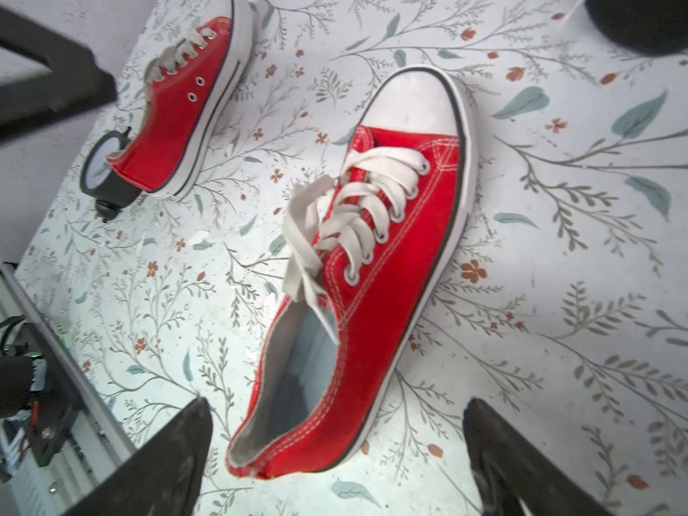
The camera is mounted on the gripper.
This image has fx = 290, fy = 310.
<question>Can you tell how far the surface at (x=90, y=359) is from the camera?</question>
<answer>0.327 meters, roughly.</answer>
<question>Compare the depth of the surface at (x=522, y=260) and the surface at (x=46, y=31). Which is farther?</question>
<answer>The surface at (x=522, y=260) sits farther back.</answer>
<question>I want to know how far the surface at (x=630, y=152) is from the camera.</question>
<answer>I'd say 0.167 meters.</answer>
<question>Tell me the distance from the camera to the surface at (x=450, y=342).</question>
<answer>Around 0.180 meters.</answer>
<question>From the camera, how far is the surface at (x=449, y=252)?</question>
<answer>Depth: 0.175 meters.</answer>
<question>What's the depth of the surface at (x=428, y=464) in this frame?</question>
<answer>The surface at (x=428, y=464) sits about 0.168 meters away.</answer>
